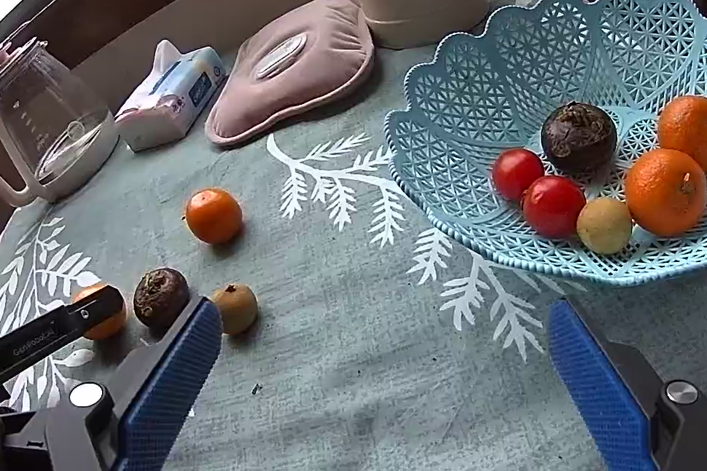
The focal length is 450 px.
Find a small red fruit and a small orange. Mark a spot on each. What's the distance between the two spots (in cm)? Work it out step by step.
Small red fruit: pixel (552, 201), depth ≈ 19.0 cm
Small orange: pixel (666, 194), depth ≈ 15.7 cm
Offset across the image ≈ 4.1 cm
Depth offset = 19.0 - 15.7 = 3.3 cm
Straight-line distance = sqrt(offset across the image^2 + depth offset^2) = sqrt(4.1^2 + 3.3^2) = 5.3 cm
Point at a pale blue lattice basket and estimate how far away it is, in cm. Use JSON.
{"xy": [630, 50], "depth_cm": 24.7}
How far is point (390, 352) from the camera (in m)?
0.190
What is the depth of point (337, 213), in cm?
27.1
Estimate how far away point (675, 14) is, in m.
0.219
